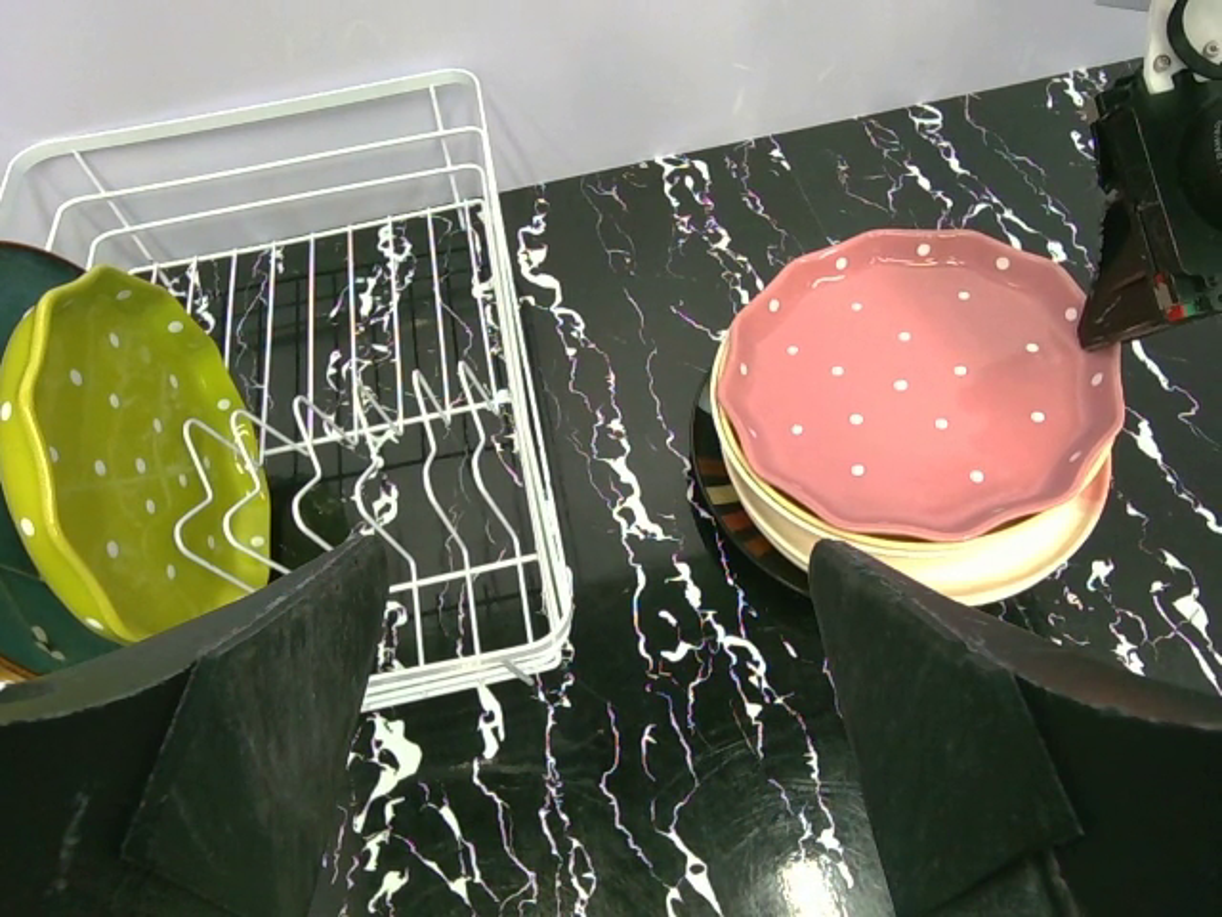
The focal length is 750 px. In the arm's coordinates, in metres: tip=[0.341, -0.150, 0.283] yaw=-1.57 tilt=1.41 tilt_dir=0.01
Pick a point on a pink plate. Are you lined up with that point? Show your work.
Pink plate: at (909, 386)
Spot straight below the gripper: (637, 776)
Offset right in the picture ≈ 0.148 m
Offset up in the picture ≈ 0.181 m
Picture right, in the arm's axes = (cos(yaw), sin(yaw)) = (cos(-1.57), sin(-1.57)) = (0.001, -1.000)
Picture up, in the arm's axes = (-sin(yaw), cos(yaw)) = (1.000, 0.001)
Move = offset right × picture right + offset up × picture up = 0.148 × (0.001, -1.000) + 0.181 × (1.000, 0.001) = (0.181, -0.148) m
Target = tip + move = (0.341, -0.150) + (0.181, -0.148) = (0.522, -0.298) m
Distance to move = √(0.181² + (-0.148)²) = 0.234 m
Lined up (within 0.02 m)? 0.234 ≥ 0.02, so no
